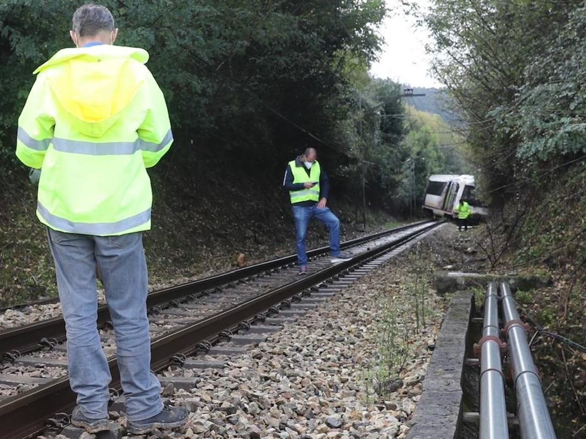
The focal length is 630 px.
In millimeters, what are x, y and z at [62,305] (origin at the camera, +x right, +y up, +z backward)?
(-1144, -426, -3152)

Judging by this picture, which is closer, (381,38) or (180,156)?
(180,156)

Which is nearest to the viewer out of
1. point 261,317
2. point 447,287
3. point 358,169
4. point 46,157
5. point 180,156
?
point 46,157

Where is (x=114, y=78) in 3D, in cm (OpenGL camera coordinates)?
(-87, 68, -307)

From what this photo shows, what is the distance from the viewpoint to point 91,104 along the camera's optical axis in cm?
302

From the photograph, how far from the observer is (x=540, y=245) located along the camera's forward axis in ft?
34.2

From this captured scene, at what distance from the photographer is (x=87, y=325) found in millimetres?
3150

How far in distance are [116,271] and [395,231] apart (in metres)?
28.3

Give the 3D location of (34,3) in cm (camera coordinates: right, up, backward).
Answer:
(-337, 283, -831)

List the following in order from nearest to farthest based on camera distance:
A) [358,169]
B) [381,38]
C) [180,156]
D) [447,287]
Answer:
[447,287] < [180,156] < [381,38] < [358,169]

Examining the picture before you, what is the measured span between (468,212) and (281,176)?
41.0 feet

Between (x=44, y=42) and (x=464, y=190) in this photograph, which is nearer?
(x=44, y=42)

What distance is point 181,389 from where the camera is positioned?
4127 mm

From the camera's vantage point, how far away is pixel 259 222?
18693 millimetres

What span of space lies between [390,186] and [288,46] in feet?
115

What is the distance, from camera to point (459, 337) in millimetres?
5268

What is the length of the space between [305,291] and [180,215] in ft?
22.1

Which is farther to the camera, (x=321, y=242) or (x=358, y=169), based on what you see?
(x=358, y=169)

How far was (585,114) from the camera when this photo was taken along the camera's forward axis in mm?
6822

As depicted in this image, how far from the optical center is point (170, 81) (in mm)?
11307

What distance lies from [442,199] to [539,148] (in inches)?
1536

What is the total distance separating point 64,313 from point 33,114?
0.99 meters

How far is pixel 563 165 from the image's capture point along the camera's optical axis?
35.2 feet
